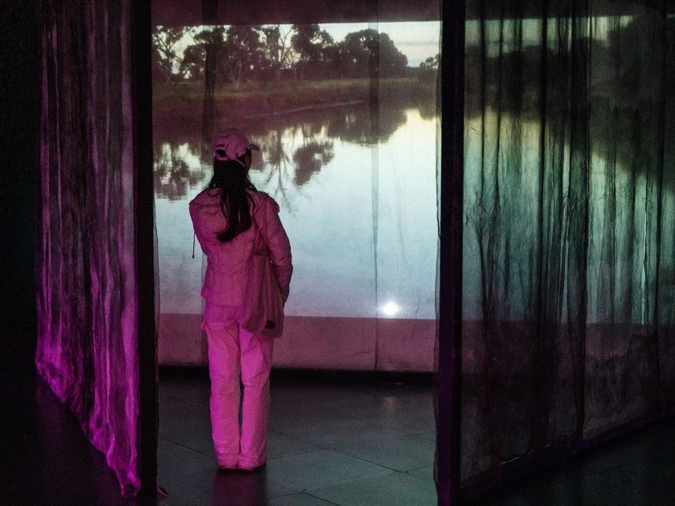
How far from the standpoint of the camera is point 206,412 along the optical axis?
18.1ft

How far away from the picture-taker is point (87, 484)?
4110mm

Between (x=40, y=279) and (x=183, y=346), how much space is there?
114 cm

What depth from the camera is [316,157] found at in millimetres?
6172

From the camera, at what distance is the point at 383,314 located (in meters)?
6.18

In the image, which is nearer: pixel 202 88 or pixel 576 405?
pixel 576 405

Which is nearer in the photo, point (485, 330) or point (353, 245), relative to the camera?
point (485, 330)

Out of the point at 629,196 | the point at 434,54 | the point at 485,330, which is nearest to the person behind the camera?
the point at 485,330

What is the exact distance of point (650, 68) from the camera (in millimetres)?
5038

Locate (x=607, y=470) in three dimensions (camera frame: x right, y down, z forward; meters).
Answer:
(1.27, 1.02, 4.34)

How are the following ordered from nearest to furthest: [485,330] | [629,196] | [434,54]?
[485,330] → [629,196] → [434,54]

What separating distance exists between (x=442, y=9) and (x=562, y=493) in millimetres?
2095

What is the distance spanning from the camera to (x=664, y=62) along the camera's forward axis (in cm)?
516

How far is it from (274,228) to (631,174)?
2.02m

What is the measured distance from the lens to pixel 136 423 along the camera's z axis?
399cm

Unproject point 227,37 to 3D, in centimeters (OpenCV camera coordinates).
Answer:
(-74, -145, 622)

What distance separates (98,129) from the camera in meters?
4.56

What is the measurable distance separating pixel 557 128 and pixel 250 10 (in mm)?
2716

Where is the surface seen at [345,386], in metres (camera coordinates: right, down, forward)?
(0.05, 0.89, 6.18)

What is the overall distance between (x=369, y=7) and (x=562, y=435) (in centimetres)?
309

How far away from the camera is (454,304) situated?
3.59 metres

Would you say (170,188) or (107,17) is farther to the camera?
(170,188)

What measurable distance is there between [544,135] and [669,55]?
1520mm
